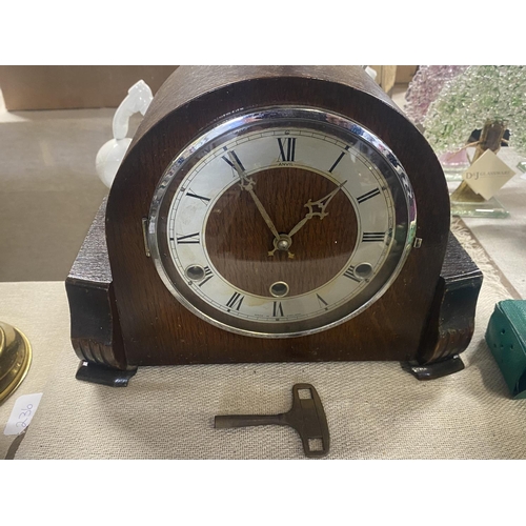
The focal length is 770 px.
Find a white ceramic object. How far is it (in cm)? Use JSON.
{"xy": [121, 130], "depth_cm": 69.3}
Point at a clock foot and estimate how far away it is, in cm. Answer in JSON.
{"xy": [103, 375], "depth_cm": 54.0}
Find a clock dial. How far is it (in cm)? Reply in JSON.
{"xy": [281, 223], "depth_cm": 48.3}
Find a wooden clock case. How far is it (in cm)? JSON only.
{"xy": [183, 338], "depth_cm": 53.2}
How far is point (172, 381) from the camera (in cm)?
54.3
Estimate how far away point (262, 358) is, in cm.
55.0
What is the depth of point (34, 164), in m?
0.768
